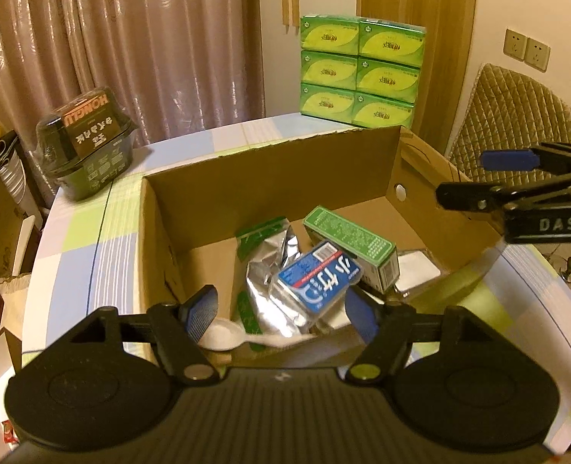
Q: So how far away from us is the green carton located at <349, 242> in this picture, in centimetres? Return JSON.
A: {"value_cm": 28.1}
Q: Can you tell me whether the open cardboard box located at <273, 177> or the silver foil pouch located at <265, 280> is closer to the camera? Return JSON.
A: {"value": "silver foil pouch"}
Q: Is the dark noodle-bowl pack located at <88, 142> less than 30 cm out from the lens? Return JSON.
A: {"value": false}
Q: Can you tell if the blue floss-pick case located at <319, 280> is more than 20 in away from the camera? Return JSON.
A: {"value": false}
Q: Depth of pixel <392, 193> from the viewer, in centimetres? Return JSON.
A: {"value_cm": 41.4}
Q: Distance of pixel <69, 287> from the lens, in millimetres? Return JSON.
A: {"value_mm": 316}
